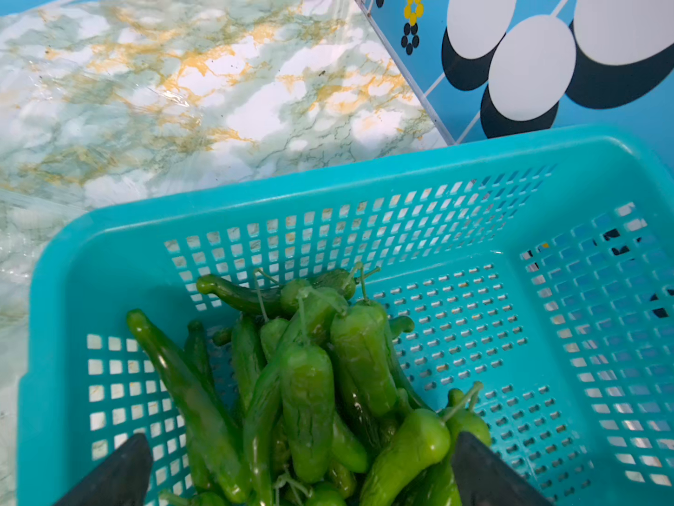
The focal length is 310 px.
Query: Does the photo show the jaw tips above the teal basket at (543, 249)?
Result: no
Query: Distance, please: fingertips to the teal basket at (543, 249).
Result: 268 mm
